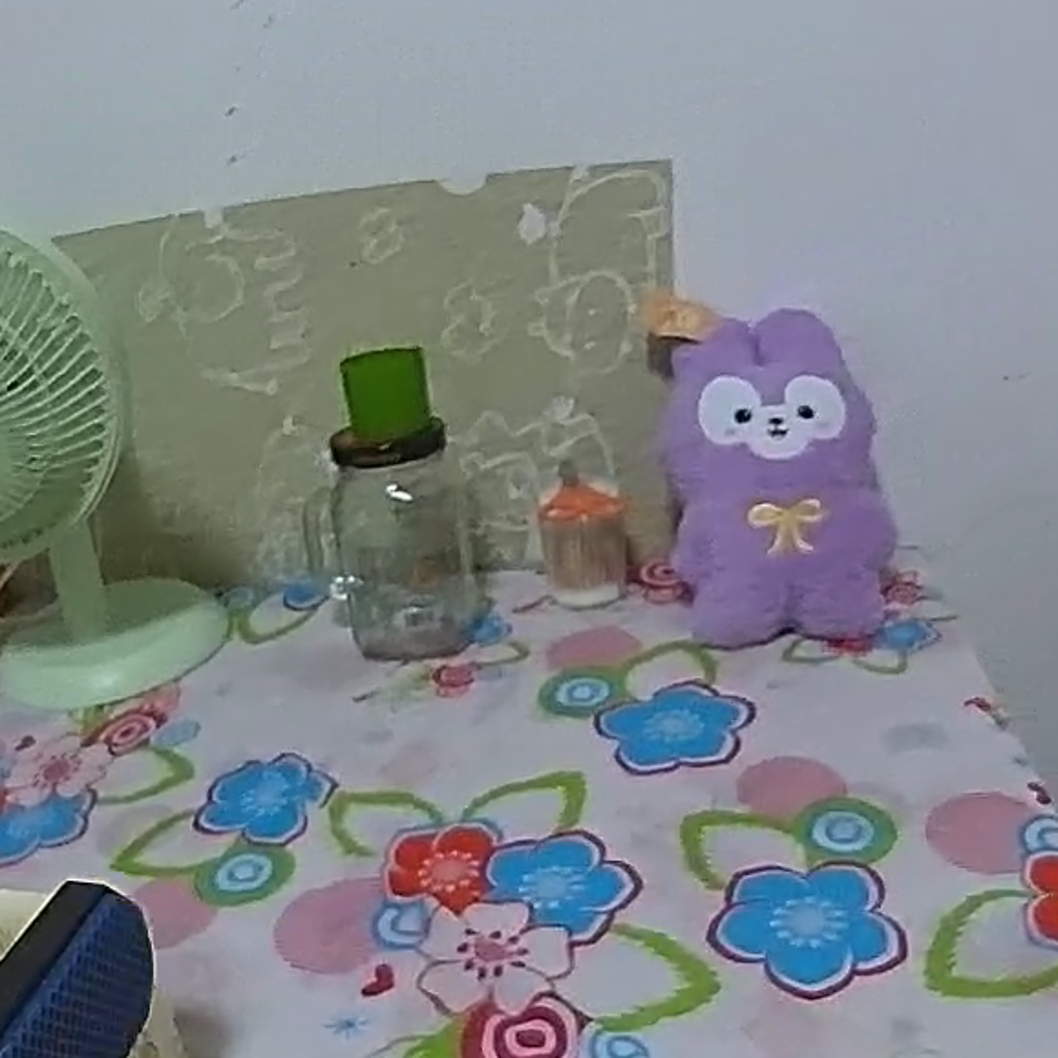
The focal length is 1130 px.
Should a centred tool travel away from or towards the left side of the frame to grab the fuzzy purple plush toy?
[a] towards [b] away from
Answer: [b] away from
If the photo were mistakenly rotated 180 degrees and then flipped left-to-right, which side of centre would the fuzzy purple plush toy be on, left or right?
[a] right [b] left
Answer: [a] right
